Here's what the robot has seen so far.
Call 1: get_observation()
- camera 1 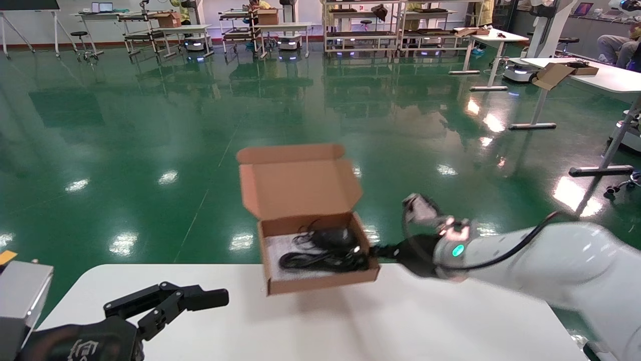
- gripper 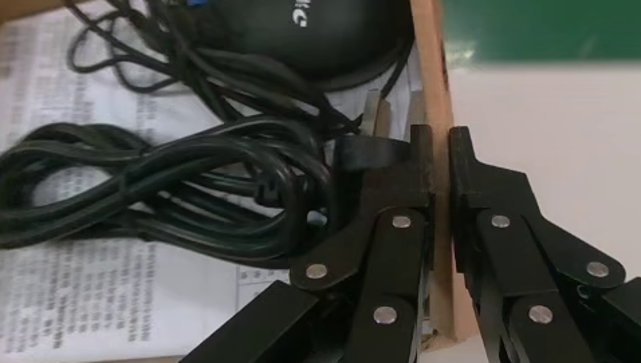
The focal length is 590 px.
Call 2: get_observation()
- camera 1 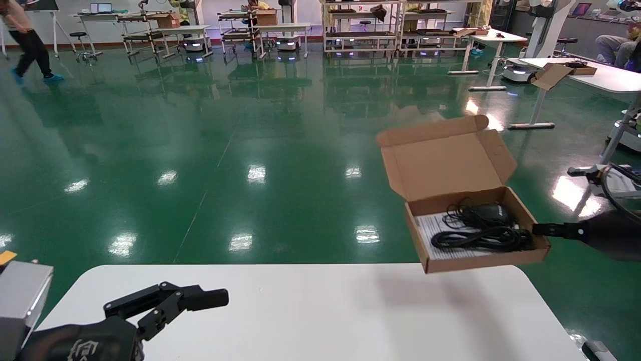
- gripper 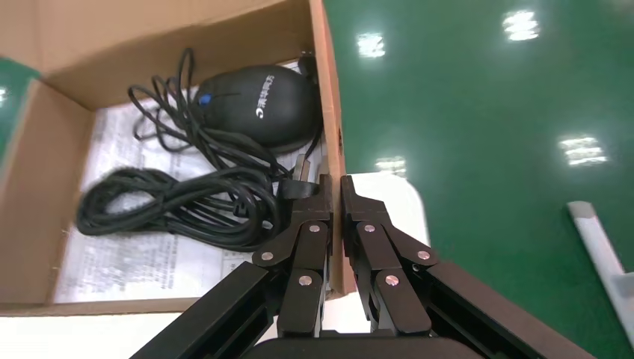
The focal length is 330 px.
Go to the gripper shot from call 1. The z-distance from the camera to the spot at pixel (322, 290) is 9.8 centimeters.
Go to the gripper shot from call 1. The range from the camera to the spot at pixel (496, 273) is 9.5 centimeters.
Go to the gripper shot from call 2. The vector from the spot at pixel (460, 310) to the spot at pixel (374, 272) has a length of 2.4 centimeters.
